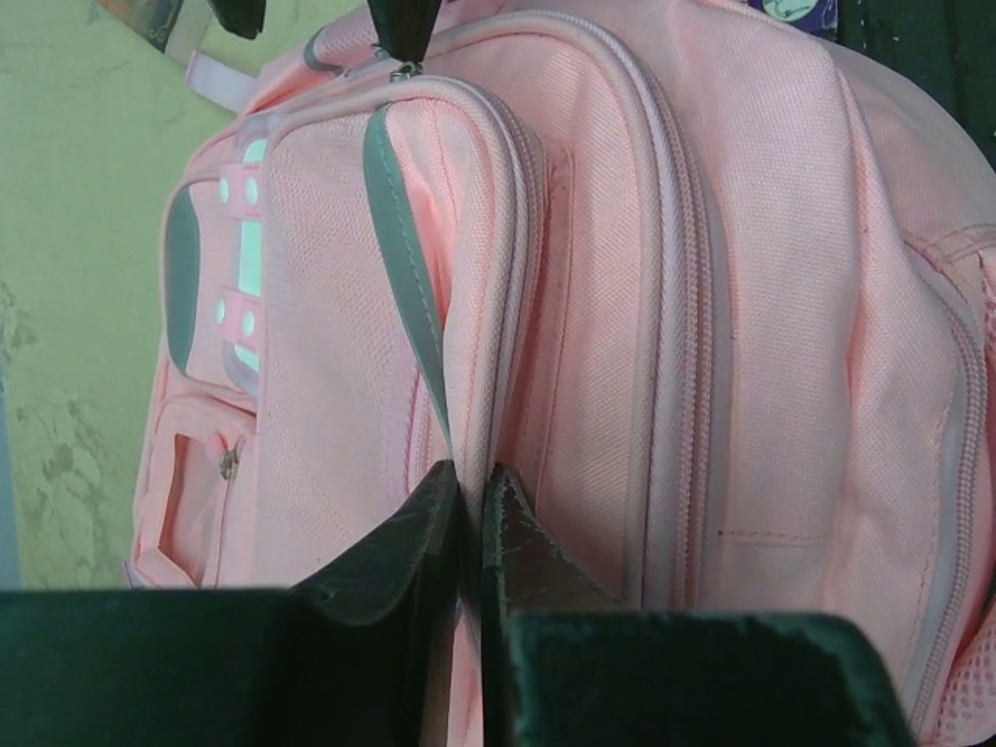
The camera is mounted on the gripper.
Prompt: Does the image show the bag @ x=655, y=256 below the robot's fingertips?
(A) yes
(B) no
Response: B

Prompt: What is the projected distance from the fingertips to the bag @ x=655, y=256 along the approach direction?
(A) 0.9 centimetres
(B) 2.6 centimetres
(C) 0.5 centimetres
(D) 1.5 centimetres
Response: B

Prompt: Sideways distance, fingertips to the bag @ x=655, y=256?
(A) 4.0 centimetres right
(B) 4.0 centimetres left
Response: A

